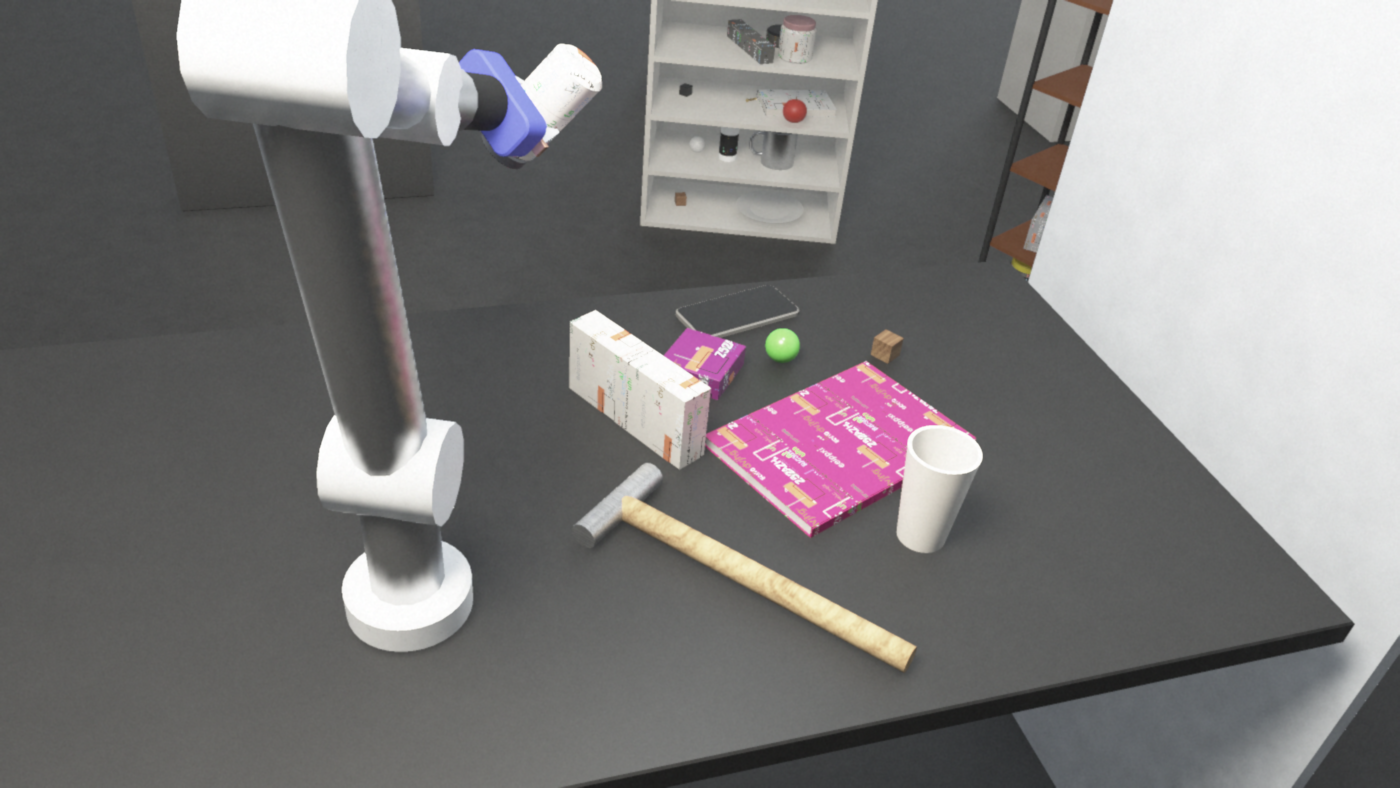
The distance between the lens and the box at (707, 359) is forty-nine inches.
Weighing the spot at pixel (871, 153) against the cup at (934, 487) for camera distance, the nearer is the cup at (934, 487).
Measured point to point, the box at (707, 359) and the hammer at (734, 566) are twelve inches apart.
